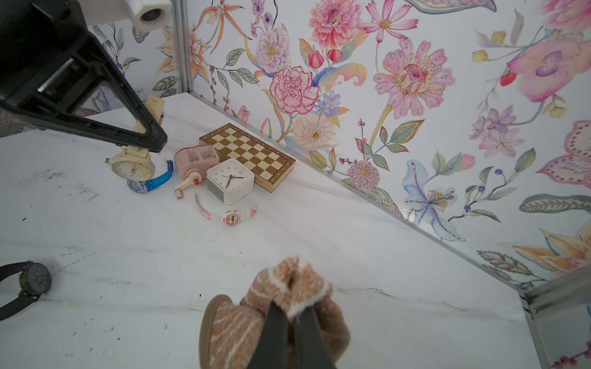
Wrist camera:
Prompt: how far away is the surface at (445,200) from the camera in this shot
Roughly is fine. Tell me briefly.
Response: The surface at (445,200) sits about 53 cm away.

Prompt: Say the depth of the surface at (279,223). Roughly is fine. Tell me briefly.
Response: Roughly 46 cm.

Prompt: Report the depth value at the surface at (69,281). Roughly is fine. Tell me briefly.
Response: 30 cm, roughly.

